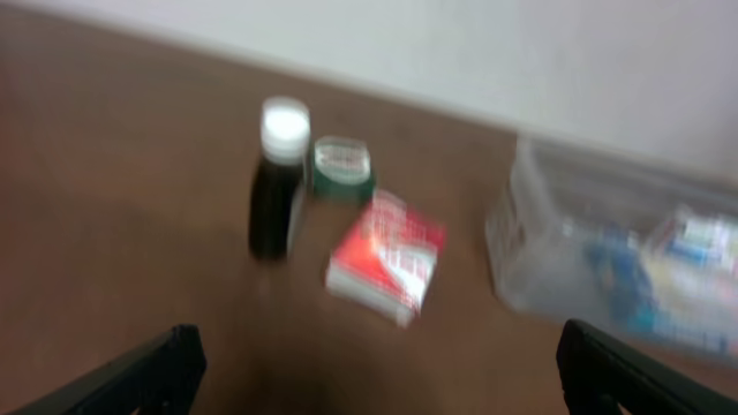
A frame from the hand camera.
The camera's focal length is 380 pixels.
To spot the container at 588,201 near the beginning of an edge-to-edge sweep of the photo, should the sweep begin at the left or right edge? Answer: Right
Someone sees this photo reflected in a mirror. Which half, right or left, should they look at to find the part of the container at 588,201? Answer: Left
